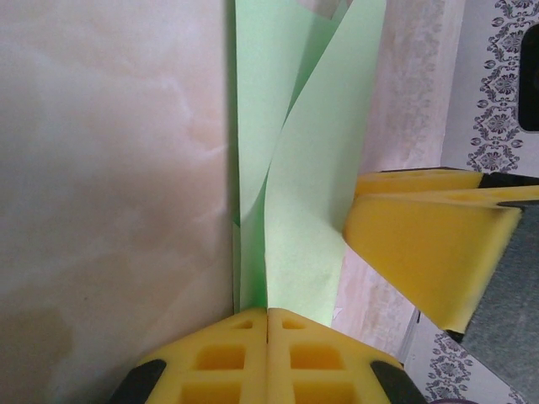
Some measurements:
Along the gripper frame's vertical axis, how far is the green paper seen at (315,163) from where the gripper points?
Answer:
up by 1.6 inches
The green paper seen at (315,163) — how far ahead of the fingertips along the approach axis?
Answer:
approximately 1.0 inches
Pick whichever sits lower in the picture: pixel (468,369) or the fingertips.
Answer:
pixel (468,369)
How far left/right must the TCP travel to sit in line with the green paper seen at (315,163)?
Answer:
right by 0.6 inches
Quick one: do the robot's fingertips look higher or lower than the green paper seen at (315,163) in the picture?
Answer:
lower
